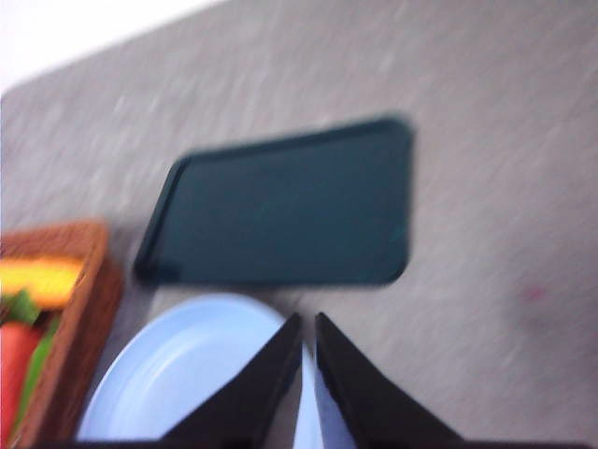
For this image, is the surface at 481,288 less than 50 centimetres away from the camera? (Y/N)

Y.

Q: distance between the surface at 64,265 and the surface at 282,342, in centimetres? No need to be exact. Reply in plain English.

The surface at 64,265 and the surface at 282,342 sit about 37 centimetres from each other.

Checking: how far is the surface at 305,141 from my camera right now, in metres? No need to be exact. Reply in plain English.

Measured from the camera, the surface at 305,141 is 0.40 metres away.

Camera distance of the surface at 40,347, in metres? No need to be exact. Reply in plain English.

The distance between the lens and the surface at 40,347 is 0.36 metres.

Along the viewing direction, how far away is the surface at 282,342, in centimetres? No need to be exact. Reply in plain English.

Along the camera's viewing axis, the surface at 282,342 is 10 centimetres out.

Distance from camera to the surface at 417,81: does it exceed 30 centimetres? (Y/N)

Y.

